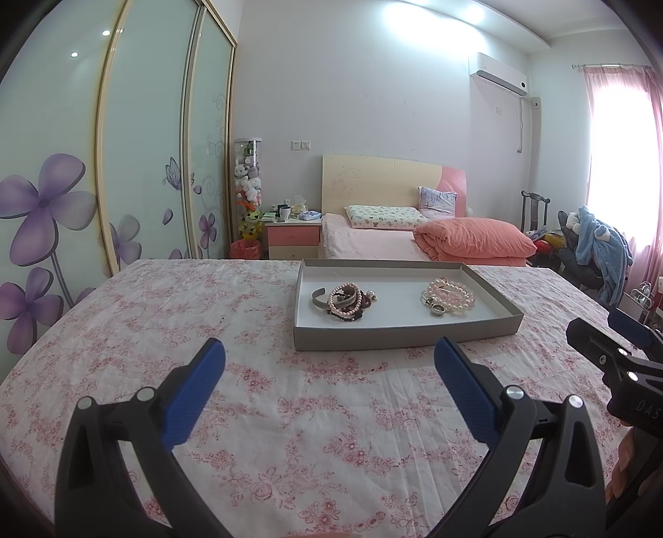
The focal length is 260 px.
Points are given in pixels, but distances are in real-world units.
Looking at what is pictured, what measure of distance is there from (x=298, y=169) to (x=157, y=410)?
93.36 inches

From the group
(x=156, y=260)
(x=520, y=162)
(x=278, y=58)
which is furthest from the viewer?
(x=520, y=162)

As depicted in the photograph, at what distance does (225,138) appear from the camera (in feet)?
6.365

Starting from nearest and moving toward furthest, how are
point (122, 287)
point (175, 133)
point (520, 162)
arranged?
point (122, 287) < point (175, 133) < point (520, 162)

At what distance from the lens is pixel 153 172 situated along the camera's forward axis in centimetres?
100.3

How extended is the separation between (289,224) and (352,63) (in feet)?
5.558

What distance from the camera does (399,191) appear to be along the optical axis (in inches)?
89.49

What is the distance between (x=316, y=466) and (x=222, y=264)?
44.7cm

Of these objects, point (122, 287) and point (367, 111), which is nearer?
point (122, 287)

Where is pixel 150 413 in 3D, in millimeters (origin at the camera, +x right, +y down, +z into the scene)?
(-52, 42, 51)

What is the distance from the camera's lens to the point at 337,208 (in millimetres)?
2294

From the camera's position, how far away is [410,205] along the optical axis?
2.325 metres

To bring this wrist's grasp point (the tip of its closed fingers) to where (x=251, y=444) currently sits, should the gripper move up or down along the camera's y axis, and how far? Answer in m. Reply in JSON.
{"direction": "down", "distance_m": 0.109}

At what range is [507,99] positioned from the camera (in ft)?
6.387

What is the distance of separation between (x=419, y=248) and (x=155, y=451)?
169.7cm

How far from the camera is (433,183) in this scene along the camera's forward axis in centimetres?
225.9

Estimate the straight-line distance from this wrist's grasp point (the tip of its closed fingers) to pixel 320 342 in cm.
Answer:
15.2

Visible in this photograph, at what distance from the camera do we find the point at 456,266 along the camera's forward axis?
0.475m

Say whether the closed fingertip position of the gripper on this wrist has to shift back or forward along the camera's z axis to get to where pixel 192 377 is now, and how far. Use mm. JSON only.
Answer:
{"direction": "back", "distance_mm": 58}

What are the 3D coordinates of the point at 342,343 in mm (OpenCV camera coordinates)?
(14, 82, 277)

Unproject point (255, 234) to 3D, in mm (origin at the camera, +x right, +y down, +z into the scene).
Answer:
(-667, -316, 2168)

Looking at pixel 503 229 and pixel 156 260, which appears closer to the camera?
pixel 156 260

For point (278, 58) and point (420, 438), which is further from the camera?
point (278, 58)

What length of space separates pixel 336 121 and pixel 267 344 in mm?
2291

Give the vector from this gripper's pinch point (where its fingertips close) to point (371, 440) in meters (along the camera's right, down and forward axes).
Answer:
(0.035, 0.108, 0.046)

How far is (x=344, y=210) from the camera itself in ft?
7.525

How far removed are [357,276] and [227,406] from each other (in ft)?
1.063
